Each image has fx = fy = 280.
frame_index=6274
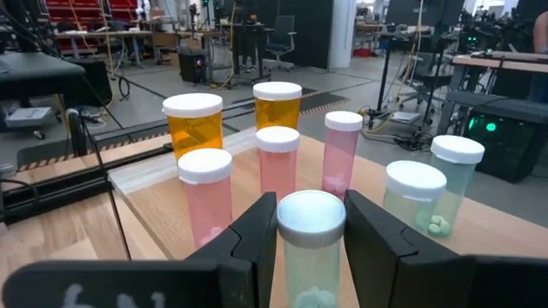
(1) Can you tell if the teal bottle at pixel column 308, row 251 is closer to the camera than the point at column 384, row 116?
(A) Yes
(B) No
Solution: A
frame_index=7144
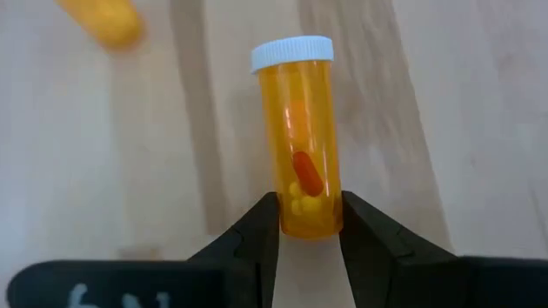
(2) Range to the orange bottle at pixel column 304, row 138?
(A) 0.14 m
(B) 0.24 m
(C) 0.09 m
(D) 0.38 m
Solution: C
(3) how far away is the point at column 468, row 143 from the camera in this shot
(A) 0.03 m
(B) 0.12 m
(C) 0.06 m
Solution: B
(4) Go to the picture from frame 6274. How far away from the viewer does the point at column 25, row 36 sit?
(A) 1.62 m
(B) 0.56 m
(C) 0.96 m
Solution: C
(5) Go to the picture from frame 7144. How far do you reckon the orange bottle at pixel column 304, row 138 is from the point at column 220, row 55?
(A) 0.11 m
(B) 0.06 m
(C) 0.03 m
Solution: B
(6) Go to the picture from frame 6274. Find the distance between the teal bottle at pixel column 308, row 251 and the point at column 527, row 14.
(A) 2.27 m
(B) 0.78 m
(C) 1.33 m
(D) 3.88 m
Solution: D
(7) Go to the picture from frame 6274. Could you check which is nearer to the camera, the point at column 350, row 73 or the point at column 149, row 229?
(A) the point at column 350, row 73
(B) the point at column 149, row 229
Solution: B
